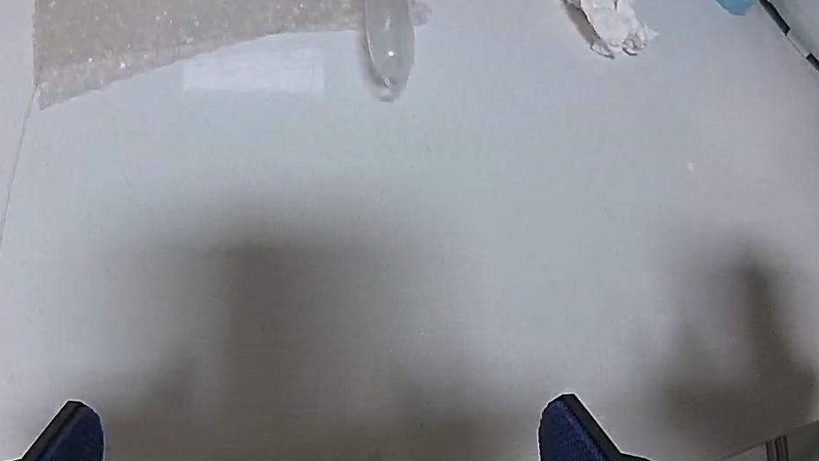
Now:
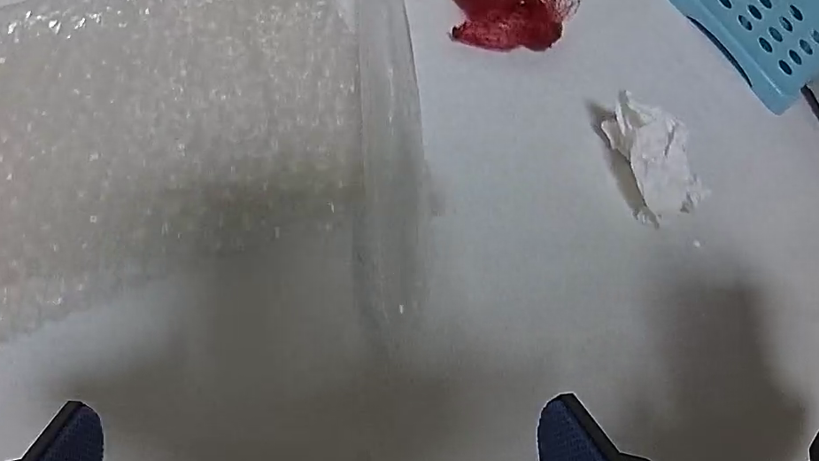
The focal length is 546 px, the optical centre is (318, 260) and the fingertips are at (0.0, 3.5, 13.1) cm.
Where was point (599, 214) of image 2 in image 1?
[562, 48]
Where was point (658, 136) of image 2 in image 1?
out of view
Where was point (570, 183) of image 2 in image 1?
[535, 26]
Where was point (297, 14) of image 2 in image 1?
out of view
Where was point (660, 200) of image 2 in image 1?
[609, 31]
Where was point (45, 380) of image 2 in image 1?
[105, 140]
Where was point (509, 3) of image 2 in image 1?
out of view
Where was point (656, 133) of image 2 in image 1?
out of view
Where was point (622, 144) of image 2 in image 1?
out of view
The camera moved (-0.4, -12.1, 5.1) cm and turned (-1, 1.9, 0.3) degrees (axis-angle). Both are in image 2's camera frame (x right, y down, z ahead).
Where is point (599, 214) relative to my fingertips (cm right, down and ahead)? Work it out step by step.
In image 1: (562, 48)
Lens distortion: too large to triangulate
Estimated depth ≈ 25.5 cm
Right of the camera ≈ 14.6 cm
Down from the camera ≈ -2.4 cm
Offset = (right, down, depth) - fingertips = (14.6, -2.4, 25.5) - (0.0, 3.5, 13.1) = (14.6, -5.9, 12.4) cm
Between the fingers? no
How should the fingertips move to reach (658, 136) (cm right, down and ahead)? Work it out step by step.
In image 1: out of view, so can't triangulate
Estimated depth ≈ 25.0 cm
Right of the camera ≈ 18.5 cm
Down from the camera ≈ -6.7 cm
Offset = (right, down, depth) - fingertips = (18.5, -6.7, 25.0) - (0.0, 3.5, 13.1) = (18.5, -10.2, 11.9) cm
Between the fingers? no
